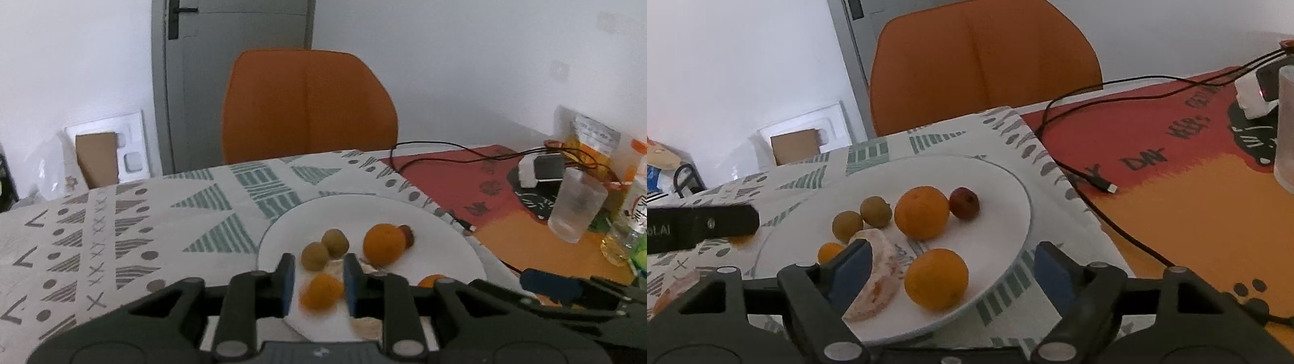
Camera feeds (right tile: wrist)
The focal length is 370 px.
Prompt: Would the dark red fruit @ (x=964, y=201) go between two walls 0.059 m apart?
(1) Yes
(2) No
Response: 1

Prompt: Estimate depth: the dark red fruit @ (x=964, y=201).
(1) 0.285 m
(2) 0.163 m
(3) 0.093 m
(4) 0.053 m
Response: 1

Prompt: Tell me the distance from the camera to the white plate @ (x=1004, y=188).
(1) 0.278 m
(2) 0.549 m
(3) 1.084 m
(4) 2.138 m
Response: 1

